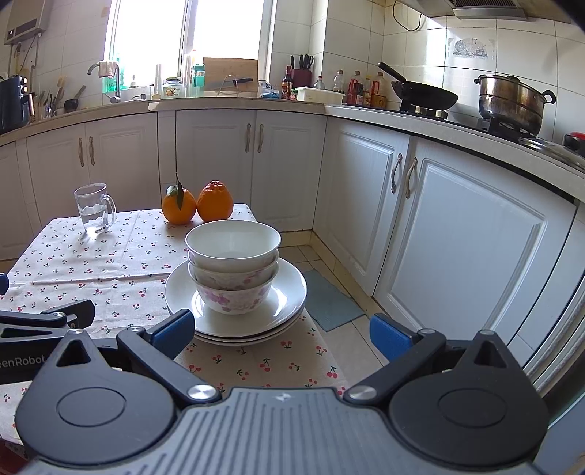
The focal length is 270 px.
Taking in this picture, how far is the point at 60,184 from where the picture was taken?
1.003 m

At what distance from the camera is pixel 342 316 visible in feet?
3.785

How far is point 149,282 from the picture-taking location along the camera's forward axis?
39.4cm

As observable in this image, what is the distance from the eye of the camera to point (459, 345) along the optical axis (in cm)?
7.7

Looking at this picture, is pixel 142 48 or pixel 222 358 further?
pixel 142 48

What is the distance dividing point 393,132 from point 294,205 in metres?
0.761

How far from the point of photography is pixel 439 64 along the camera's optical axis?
1.017 m

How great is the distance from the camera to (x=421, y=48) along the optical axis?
1087 mm

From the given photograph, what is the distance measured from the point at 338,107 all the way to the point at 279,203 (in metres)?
0.609

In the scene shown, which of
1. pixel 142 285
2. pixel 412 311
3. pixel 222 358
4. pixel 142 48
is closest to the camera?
pixel 222 358

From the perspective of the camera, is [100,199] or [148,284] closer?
[148,284]

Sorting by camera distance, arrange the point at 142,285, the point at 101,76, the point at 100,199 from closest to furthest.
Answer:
the point at 142,285
the point at 100,199
the point at 101,76

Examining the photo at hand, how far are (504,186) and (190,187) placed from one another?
4.227 feet

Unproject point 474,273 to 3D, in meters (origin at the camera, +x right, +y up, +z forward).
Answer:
(0.537, -0.063, 0.627)

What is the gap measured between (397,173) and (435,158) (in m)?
0.176

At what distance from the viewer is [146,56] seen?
49.66 inches

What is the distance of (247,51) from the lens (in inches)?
57.77

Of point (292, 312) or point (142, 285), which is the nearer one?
point (292, 312)

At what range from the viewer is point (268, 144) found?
1288mm

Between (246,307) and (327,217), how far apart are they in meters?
1.198

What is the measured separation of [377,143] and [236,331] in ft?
3.056

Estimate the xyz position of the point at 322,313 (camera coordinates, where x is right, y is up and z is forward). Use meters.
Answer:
(0.174, -0.273, 1.168)

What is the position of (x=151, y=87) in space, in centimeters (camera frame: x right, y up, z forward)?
(-81.4, 101.0, 131.7)
